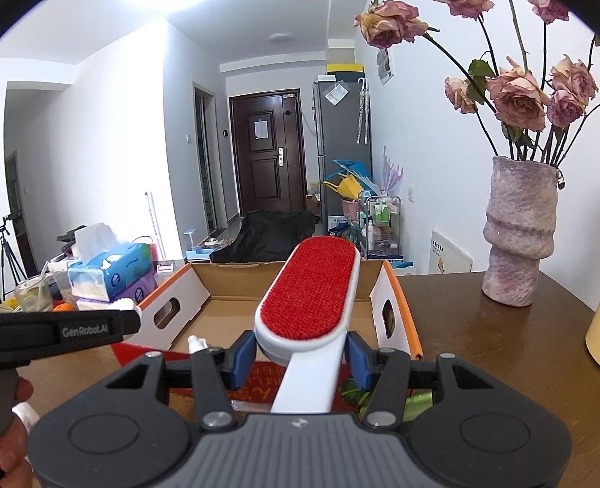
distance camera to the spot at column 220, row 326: 0.4 meters
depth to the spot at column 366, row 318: 0.4 meters
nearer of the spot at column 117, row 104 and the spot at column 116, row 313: the spot at column 116, row 313
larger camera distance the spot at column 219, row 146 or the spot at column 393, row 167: the spot at column 219, row 146
